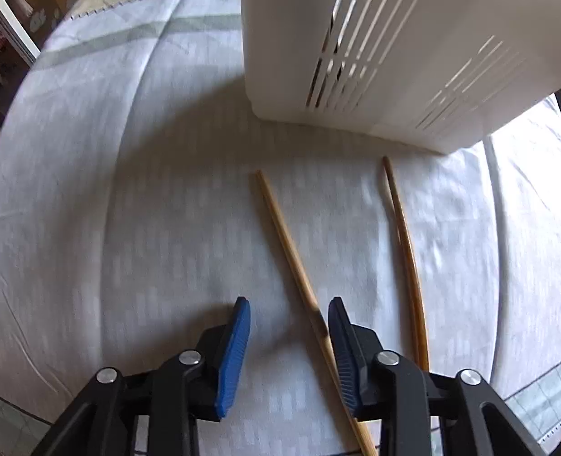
camera proximity the white holder seen at column 405, row 45 vs the surface at column 105, row 331 ... the white holder seen at column 405, row 45
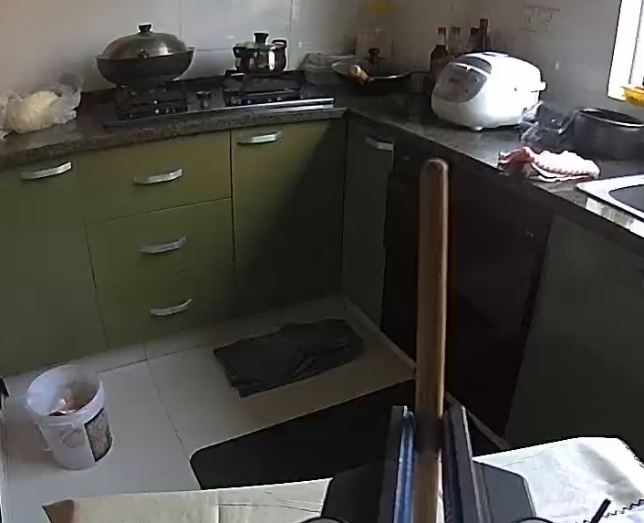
camera proximity the wooden chopstick seen at column 430, row 384 vs the surface at column 127, row 242 ... the wooden chopstick seen at column 430, row 384
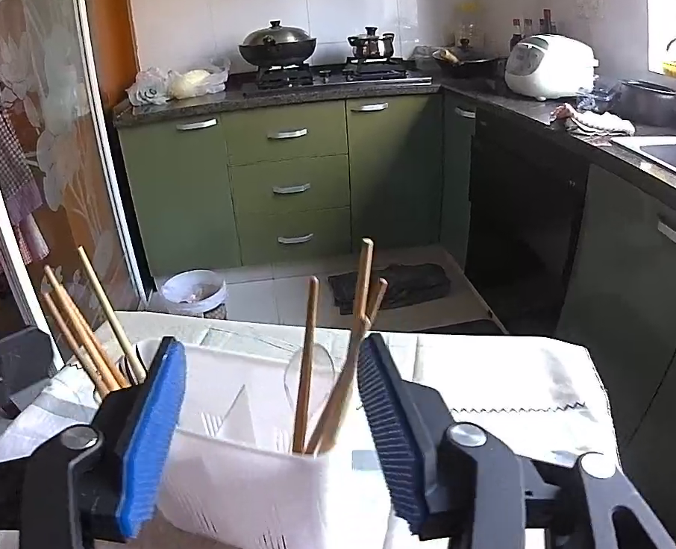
camera proximity the surface at column 264, row 160 vs the surface at column 14, row 165 ... the surface at column 14, row 165
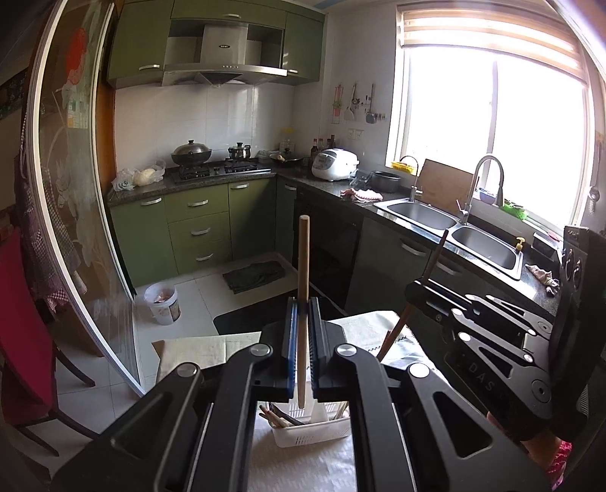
camera proximity the white utensil caddy seen at column 311, row 433 vs the table seen at column 189, row 349 ... the white utensil caddy
